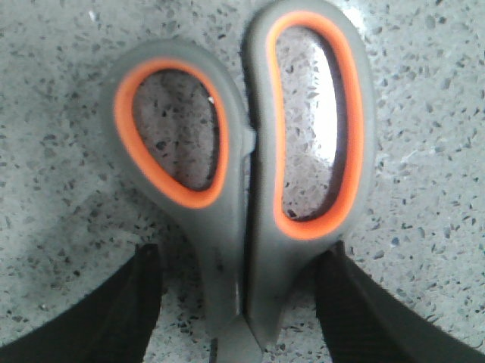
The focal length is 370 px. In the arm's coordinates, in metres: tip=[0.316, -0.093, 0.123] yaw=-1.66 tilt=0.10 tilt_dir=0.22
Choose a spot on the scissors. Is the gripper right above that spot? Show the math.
Scissors: pixel (253, 249)
Where the gripper would land: (241, 272)
Gap right in the image ~ 0.003 m
Gap up in the image ~ 0.008 m
Image right, in the arm's axes = (cos(yaw), sin(yaw)) = (cos(-1.66), sin(-1.66)) = (-0.089, -0.996)
Image up, in the arm's axes = (-sin(yaw), cos(yaw)) = (0.996, -0.089)
Move = gap right * image right + gap up * image up = 0.003 * (-0.089, -0.996) + 0.008 * (0.996, -0.089) = (0.008, -0.004) m
New position = tip + move = (0.316, -0.093) + (0.008, -0.004) = (0.324, -0.097) m
Length of the move = sqrt(0.008**2 + (-0.004)**2) = 0.009 m
Lined up (within 0.02 m)? 0.009 < 0.02, so yes
